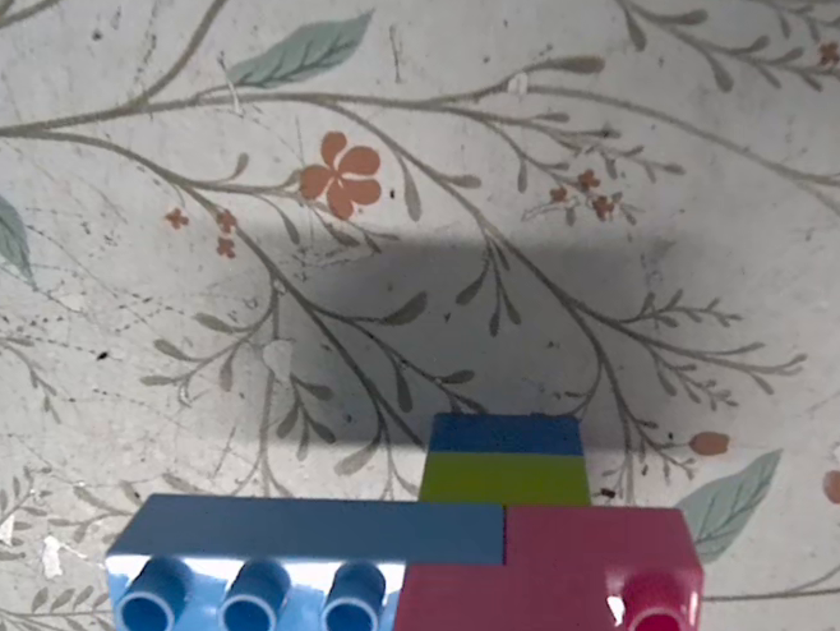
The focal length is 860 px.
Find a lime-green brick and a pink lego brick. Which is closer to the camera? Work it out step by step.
Lime-green brick: at (461, 475), depth ≈ 16.6 cm
Pink lego brick: at (589, 556), depth ≈ 13.9 cm
Compare the depths: 13.9 < 16.6
Answer: pink lego brick
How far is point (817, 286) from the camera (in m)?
0.178
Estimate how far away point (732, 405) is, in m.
0.188
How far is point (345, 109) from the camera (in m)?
0.167
